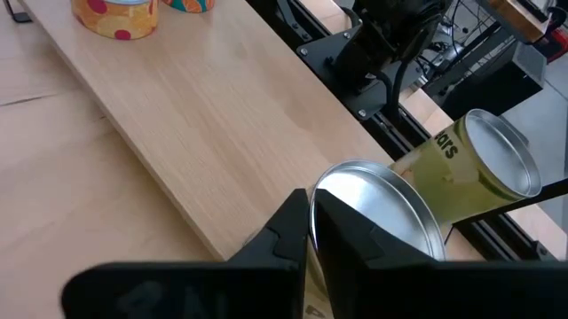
Q1. The green can is on the left or the right of the end effector?
A1. Right.

Q2. What is the depth gap between the gripper fingertips and the green can, along the approach direction only, in m?
A2. 0.073 m.

